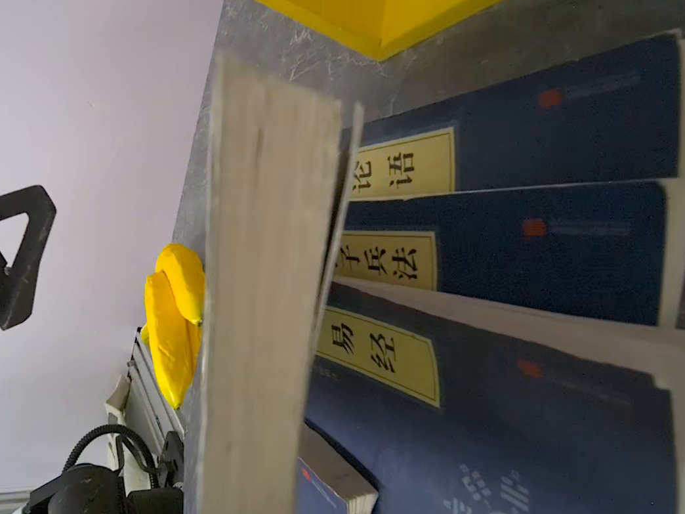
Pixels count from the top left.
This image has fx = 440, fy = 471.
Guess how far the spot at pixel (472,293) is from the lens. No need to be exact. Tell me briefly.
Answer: About 20 cm.
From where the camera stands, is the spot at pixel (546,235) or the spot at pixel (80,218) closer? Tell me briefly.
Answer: Looks like the spot at pixel (546,235).
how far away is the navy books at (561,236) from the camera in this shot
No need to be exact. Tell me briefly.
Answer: Roughly 17 cm.
